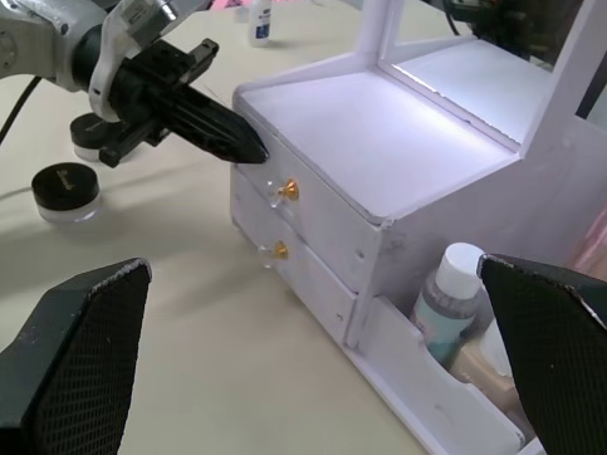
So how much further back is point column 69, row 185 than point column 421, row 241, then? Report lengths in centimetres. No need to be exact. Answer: about 11 centimeters
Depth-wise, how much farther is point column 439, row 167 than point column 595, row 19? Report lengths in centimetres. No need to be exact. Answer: about 5 centimeters
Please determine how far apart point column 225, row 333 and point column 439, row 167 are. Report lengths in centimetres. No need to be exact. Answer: about 17 centimeters
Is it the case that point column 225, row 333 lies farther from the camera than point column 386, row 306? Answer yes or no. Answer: yes
